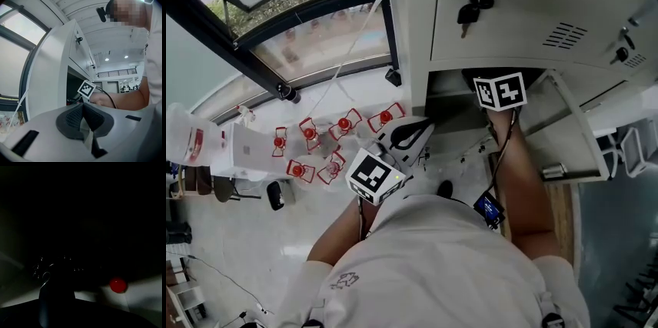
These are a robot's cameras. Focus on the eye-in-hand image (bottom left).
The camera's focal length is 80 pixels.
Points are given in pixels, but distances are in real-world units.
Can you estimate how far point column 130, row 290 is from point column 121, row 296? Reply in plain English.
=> Point column 121, row 296 and point column 130, row 290 sit about 26 mm from each other.
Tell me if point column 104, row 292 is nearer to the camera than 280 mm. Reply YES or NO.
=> YES
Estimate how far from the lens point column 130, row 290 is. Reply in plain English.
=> Relative to the camera, point column 130, row 290 sits at a depth of 143 mm.
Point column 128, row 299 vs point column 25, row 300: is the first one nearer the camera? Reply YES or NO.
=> NO
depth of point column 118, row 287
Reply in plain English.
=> From the viewpoint of this photo, point column 118, row 287 is 146 mm away.
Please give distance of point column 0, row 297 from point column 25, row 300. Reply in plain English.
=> In the real scene, point column 0, row 297 and point column 25, row 300 are separated by 58 mm, point to point.
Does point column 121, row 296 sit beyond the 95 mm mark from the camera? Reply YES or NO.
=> YES
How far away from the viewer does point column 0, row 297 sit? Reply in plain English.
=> The camera's distance to point column 0, row 297 comes out to 85 mm.
